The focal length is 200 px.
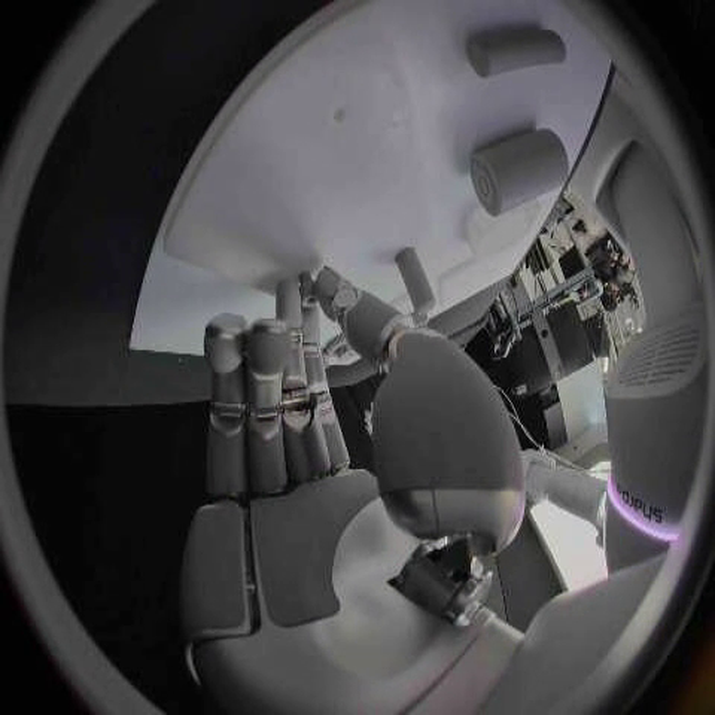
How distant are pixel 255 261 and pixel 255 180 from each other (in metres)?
0.040

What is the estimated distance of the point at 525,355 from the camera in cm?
92.8

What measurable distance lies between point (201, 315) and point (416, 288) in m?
0.161

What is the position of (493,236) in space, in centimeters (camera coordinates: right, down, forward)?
(15.0, -10.3, 16.7)

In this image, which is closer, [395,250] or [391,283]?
[395,250]

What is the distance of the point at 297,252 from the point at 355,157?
53 mm

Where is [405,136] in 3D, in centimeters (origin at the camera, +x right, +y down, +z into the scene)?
(2.4, -8.0, 6.8)

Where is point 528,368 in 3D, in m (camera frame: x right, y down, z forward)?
(1.043, 0.058, 0.915)

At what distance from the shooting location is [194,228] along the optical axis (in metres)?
0.063

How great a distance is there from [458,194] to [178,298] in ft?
0.661

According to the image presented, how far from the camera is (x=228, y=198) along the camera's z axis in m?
0.062

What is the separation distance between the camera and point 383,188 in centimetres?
9.1

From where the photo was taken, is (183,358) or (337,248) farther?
(183,358)

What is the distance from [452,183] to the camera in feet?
0.338

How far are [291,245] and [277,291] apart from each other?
0.096 ft

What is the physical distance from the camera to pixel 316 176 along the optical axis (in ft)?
0.238

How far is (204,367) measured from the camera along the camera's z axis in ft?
0.724

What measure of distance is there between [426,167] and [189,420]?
16.70 inches

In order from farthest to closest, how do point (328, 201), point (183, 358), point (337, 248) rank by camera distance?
point (183, 358) > point (337, 248) > point (328, 201)

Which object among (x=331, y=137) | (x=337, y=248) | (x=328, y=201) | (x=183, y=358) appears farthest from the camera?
(x=183, y=358)

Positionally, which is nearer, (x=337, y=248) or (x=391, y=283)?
(x=337, y=248)

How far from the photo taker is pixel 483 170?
0.272ft

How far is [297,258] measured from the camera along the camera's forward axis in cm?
11.0
